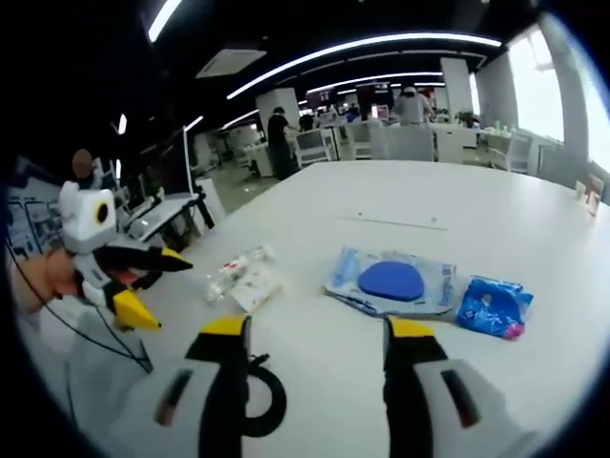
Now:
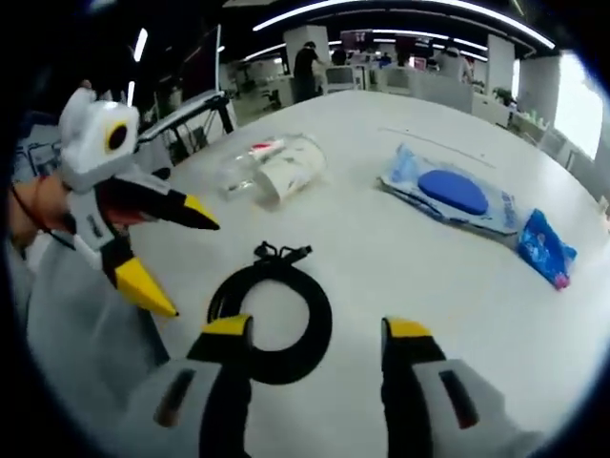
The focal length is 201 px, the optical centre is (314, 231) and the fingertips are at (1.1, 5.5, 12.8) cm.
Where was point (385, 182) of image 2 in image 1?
[328, 289]
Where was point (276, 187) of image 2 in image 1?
[243, 306]
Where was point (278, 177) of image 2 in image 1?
[243, 300]
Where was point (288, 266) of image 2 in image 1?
[255, 365]
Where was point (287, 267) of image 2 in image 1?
[255, 366]
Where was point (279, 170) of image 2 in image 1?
[243, 294]
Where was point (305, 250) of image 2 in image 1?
[265, 356]
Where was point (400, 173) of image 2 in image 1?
[343, 275]
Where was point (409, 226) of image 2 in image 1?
[346, 326]
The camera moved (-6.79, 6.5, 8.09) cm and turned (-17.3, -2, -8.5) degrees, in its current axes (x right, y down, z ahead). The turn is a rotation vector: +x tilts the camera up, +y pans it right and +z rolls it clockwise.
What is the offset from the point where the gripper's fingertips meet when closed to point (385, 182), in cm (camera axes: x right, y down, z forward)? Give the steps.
Same point in image 1: (328, 289)
Lens distortion: too large to triangulate
Depth ≈ 25.0 cm
Right of the camera ≈ 9.5 cm
Down from the camera ≈ -6.5 cm
From the fingertips = (right, down, depth) − fingertips = (9.5, -6.5, 25.0) − (1.1, 5.5, 12.8) = (8.4, -12.0, 12.2) cm
Between the fingers? no
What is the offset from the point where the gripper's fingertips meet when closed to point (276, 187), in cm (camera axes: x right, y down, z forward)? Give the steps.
Same point in image 1: (243, 306)
Lens distortion: too large to triangulate
Depth ≈ 23.3 cm
Right of the camera ≈ -4.5 cm
Down from the camera ≈ -5.3 cm
From the fingertips = (right, down, depth) − fingertips = (-4.5, -5.3, 23.3) − (1.1, 5.5, 12.8) = (-5.6, -10.8, 10.5) cm
Between the fingers? no
